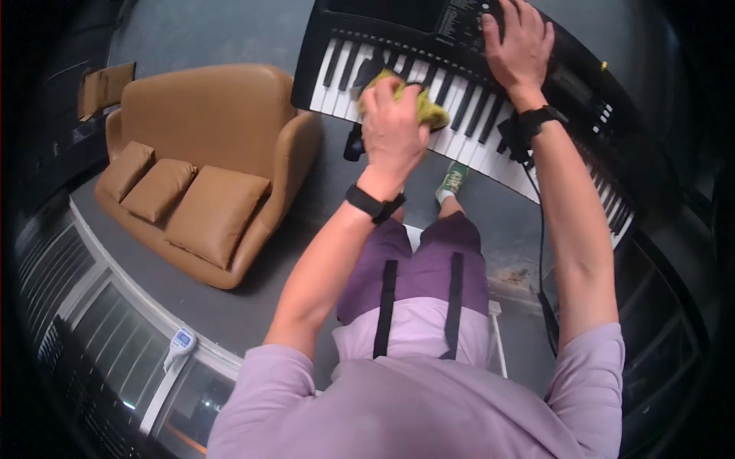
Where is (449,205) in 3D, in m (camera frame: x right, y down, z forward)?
(0.366, -0.099, 1.087)

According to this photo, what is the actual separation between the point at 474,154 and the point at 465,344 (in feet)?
1.231

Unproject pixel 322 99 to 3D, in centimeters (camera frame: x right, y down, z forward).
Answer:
(-8.9, -22.3, 36.2)

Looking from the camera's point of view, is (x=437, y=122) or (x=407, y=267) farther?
(x=407, y=267)

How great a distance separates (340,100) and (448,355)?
0.495 metres

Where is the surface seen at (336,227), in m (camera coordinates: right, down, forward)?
(-0.050, 0.002, 0.316)

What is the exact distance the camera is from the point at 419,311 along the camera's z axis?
0.479 meters

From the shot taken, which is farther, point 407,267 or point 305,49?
point 407,267

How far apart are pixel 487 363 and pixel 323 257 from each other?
0.429 m

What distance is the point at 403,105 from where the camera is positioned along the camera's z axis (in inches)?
10.98

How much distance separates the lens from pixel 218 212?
84.7 cm

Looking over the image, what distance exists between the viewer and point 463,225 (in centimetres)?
74.7

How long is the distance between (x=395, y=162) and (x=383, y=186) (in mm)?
36

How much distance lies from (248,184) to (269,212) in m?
0.202

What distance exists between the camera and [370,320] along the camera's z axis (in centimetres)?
51.3

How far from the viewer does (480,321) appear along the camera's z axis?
464mm

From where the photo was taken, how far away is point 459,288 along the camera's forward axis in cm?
52.3

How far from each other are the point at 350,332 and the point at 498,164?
471 mm

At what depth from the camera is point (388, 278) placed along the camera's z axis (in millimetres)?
574

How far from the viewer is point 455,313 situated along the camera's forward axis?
1.530ft
